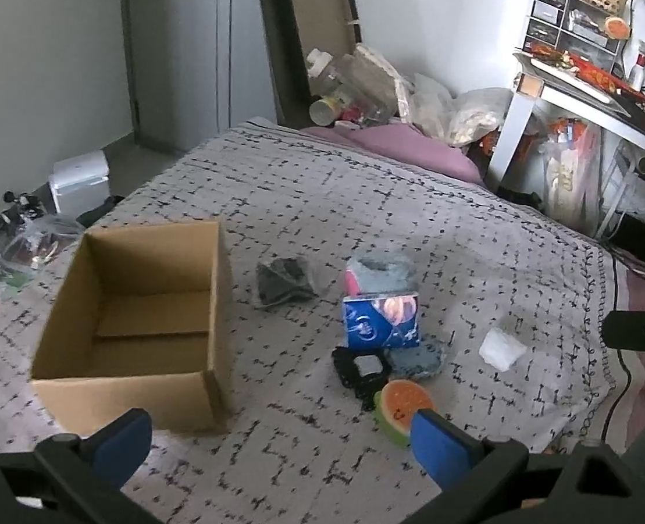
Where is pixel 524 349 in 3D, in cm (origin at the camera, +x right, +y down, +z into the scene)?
(21.0, 8.5, 40.8)

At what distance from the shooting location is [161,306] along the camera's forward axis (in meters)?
0.448

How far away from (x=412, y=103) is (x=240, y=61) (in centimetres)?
69.9

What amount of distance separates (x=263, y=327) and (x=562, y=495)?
0.399 meters

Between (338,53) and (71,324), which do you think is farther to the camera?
(338,53)

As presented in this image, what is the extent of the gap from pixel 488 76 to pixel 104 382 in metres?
1.094

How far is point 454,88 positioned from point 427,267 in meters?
0.738

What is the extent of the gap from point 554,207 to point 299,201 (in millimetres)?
682

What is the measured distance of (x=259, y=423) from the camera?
1.168 feet

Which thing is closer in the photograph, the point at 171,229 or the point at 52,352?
the point at 52,352

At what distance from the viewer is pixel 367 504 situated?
1.016 ft

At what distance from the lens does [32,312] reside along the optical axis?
42.1 cm

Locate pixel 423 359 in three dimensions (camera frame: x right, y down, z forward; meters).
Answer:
(0.098, 0.092, 0.404)

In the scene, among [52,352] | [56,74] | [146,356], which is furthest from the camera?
[56,74]

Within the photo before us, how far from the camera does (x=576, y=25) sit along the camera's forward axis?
0.726m

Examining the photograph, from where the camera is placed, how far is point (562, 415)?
36.7cm

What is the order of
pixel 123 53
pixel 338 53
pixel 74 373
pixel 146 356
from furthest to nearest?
pixel 123 53
pixel 338 53
pixel 146 356
pixel 74 373

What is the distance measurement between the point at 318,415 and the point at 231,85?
1270mm

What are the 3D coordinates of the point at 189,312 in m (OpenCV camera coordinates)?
(-0.142, 0.052, 0.445)

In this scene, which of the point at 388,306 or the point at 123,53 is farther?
the point at 123,53

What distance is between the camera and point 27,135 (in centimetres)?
116.5

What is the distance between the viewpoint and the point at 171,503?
0.292 m

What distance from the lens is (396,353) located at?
0.411m
